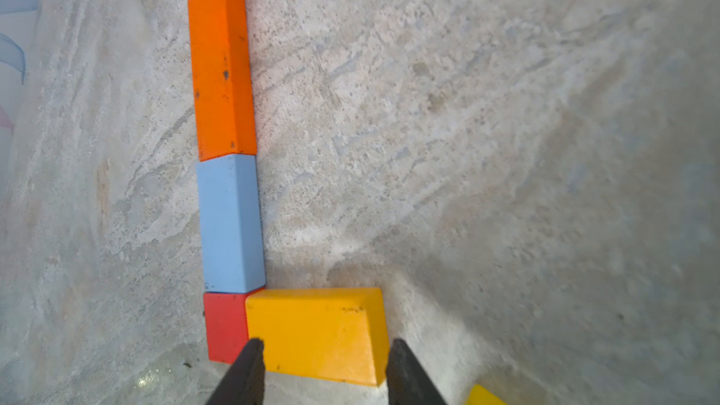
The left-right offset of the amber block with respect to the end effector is 0.5 centimeters left.
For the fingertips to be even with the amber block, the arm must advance 2.2 centimeters.
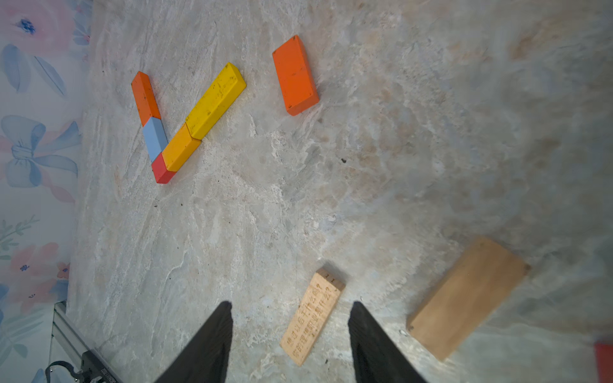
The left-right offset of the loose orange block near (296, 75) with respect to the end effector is 0.1 centimeters right.
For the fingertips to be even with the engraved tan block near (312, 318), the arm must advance 5.4 centimeters.
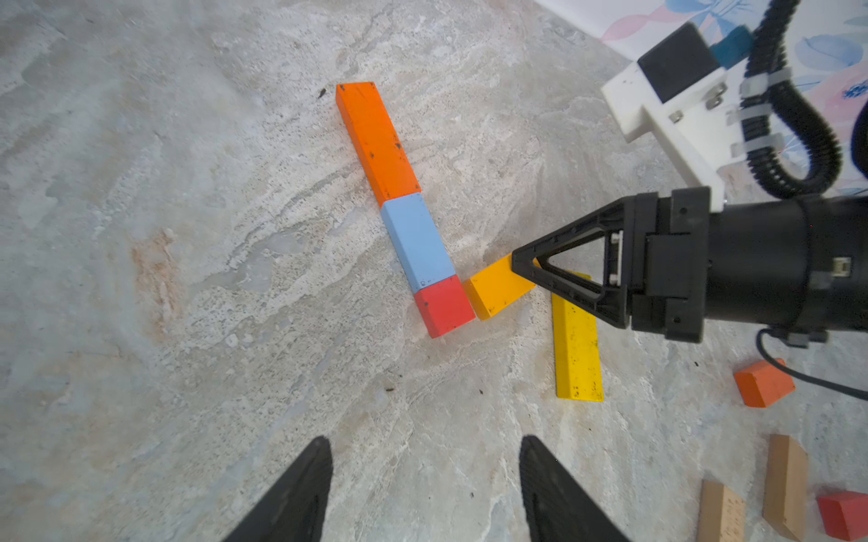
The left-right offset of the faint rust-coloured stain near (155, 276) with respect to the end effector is 14.3 centimeters left.
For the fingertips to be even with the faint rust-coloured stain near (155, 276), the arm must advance 8.0 centimeters.
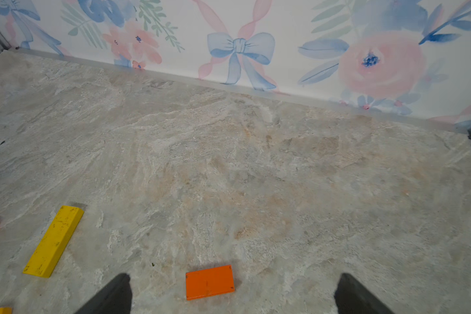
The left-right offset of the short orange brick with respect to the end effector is 3.5 centimeters left.
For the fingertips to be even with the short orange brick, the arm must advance 12.3 centimeters.
